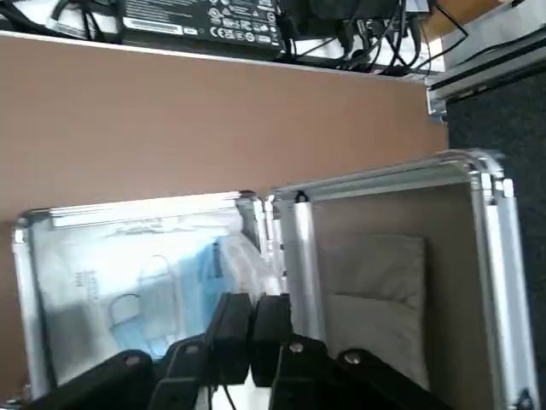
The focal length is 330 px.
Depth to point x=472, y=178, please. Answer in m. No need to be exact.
Point x=472, y=178 sits about 0.14 metres away.

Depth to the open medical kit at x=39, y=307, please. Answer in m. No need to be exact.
The open medical kit at x=39, y=307 sits about 0.20 metres away.

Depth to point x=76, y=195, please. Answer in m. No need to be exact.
Point x=76, y=195 sits about 0.30 metres away.

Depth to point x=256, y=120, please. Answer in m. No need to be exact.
Point x=256, y=120 sits about 0.40 metres away.

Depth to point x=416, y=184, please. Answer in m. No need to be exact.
Point x=416, y=184 sits about 0.17 metres away.

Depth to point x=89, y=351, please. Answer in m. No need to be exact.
Point x=89, y=351 sits about 0.22 metres away.

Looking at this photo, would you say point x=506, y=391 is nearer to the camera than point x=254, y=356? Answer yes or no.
No.

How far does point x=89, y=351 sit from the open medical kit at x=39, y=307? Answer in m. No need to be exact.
About 0.05 metres apart.

